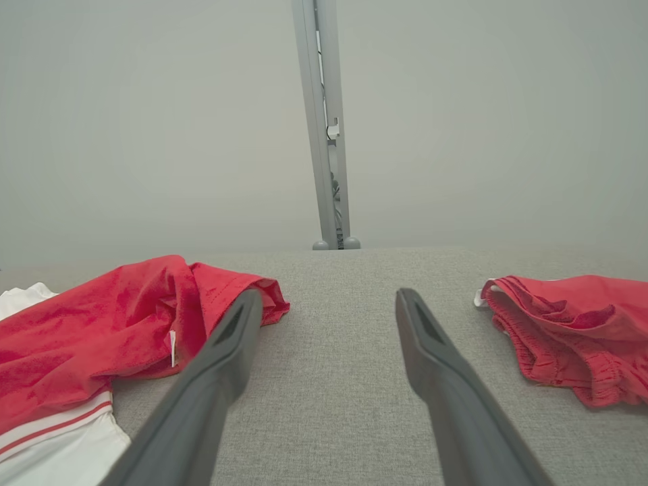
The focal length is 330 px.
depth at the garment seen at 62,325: 31.5 centimeters.
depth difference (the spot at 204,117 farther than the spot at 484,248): 25.3 centimeters.
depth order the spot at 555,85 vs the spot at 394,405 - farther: The spot at 555,85.
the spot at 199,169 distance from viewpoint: 74.5 centimeters.
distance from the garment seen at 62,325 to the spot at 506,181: 76.5 centimeters.
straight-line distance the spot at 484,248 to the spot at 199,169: 59.9 centimeters.
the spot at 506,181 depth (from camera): 69.4 centimeters.
